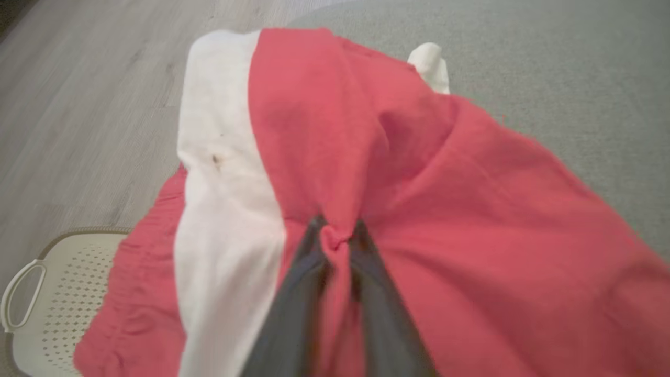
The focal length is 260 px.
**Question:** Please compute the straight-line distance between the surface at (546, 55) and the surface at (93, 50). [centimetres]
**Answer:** 130.5 centimetres

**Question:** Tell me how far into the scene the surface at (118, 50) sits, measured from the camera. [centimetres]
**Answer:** 83.9 centimetres

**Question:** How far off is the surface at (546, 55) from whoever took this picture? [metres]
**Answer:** 0.155 metres

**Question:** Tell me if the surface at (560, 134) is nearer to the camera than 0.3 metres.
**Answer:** yes

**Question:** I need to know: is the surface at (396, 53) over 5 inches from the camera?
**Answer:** yes

